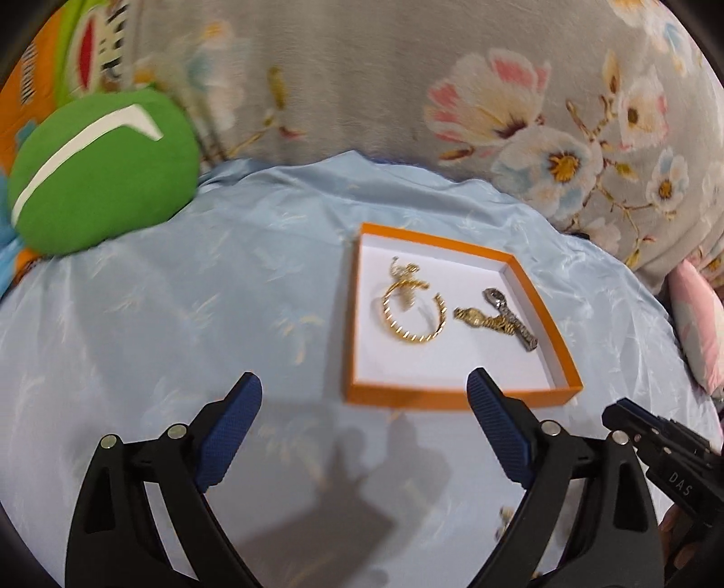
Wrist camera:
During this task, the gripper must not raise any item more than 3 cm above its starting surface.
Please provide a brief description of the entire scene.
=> A shallow white box with an orange rim lies on a light blue patterned cloth and holds jewellery and watches. A green cushion sits at the upper left, and fabric printed with large flowers hangs or stands behind. Dark gripper fingers are visible along the lower part of the view.
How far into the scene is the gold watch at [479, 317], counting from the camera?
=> roughly 26.2 cm
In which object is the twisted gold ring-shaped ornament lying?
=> The twisted gold ornament is lying in the white box with the orange rim.
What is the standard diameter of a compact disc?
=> A standard compact disc has a diameter of 12 centimetres.
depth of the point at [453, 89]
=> roughly 29.9 cm
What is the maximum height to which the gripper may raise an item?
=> The gripper may raise an item by no more than 3 cm.
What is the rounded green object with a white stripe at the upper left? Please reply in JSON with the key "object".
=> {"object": "cushion"}
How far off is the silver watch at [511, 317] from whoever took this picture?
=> roughly 27.1 cm
